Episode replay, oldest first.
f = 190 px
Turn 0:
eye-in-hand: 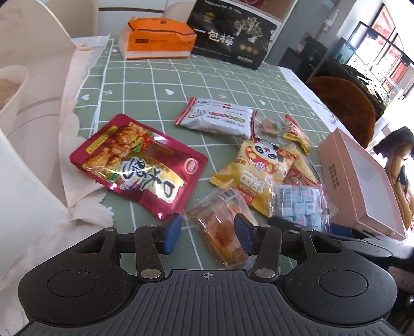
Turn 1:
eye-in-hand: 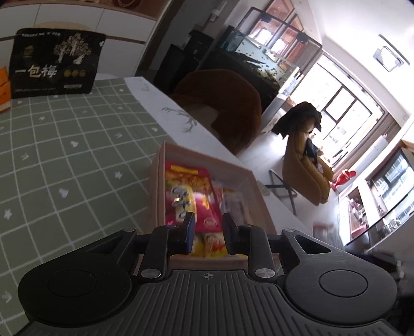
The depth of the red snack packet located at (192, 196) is 0.300 metres.
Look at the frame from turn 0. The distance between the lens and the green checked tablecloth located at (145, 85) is 0.288 metres.
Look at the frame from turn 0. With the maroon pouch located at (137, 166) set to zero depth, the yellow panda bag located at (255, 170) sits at 0.042 metres.
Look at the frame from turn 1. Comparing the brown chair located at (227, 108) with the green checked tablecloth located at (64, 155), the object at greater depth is the brown chair.
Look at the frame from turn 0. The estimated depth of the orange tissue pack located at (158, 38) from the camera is 0.320 metres.
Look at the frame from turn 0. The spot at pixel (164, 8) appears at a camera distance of 0.813 metres.
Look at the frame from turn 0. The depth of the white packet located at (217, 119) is 0.245 metres.
